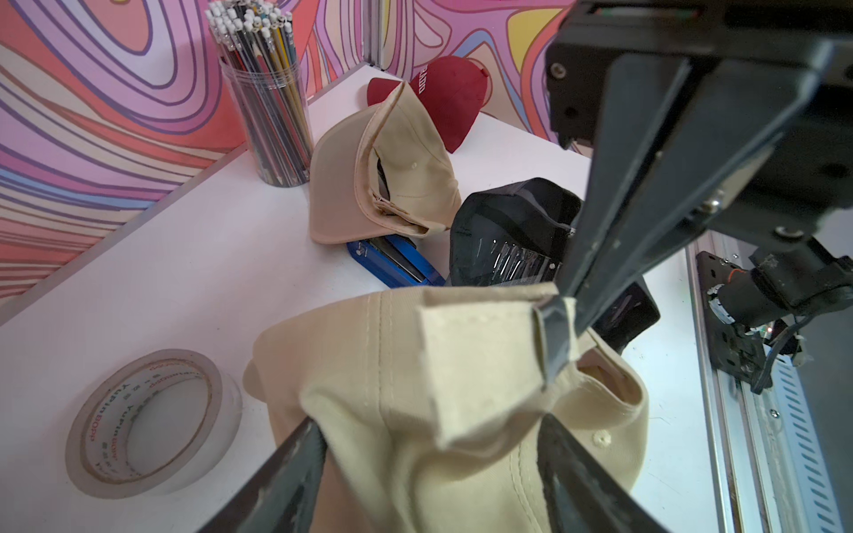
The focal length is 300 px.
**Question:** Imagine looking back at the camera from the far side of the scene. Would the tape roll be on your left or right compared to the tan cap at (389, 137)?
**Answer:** right

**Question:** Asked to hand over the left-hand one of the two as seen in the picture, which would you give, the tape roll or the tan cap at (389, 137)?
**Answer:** the tape roll

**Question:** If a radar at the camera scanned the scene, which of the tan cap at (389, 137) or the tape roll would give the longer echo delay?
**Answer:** the tan cap

